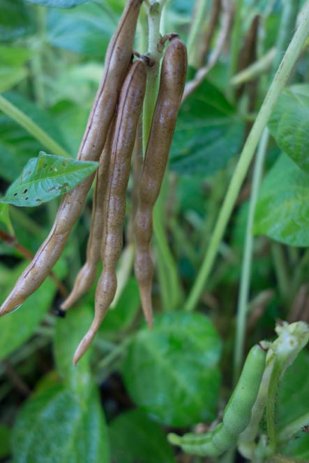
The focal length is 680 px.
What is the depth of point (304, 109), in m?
0.254
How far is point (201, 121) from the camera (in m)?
0.328
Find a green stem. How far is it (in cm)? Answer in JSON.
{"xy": [248, 258], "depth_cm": 31.2}
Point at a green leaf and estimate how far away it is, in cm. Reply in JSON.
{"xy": [175, 369], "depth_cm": 31.5}
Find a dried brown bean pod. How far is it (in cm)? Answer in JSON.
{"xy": [117, 195], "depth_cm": 22.4}
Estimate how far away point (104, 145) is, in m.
0.225
